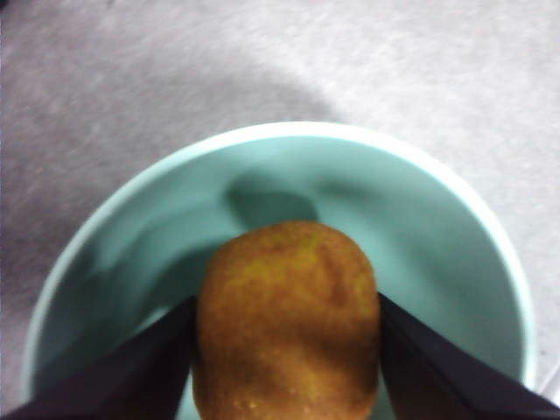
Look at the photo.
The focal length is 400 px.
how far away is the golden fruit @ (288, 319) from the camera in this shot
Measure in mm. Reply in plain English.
88 mm from the camera.
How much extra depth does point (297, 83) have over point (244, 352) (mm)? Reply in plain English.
That's about 56 mm.
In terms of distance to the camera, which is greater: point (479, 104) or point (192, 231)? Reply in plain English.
Point (479, 104) sits farther back.
